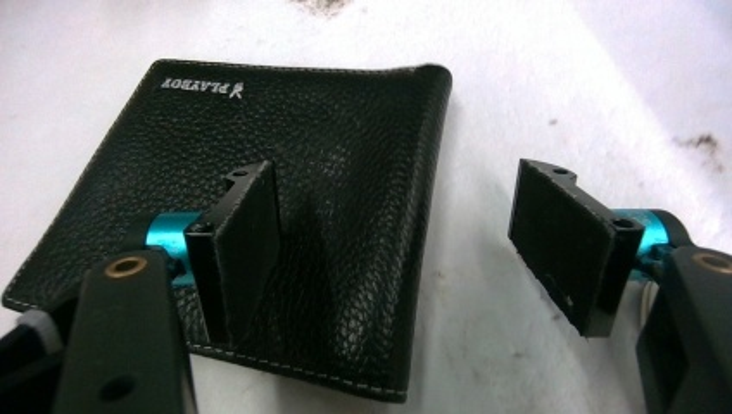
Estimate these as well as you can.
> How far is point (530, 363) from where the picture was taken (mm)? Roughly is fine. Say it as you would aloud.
ninety-two millimetres
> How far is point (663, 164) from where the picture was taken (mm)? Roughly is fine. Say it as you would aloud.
one hundred eleven millimetres
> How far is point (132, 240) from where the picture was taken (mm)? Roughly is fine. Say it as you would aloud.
seventy millimetres
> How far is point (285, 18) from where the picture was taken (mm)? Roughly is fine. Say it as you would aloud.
one hundred sixty-five millimetres
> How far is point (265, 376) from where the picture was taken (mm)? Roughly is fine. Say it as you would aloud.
ninety-nine millimetres
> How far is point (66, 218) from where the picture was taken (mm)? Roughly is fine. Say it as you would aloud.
one hundred fifteen millimetres
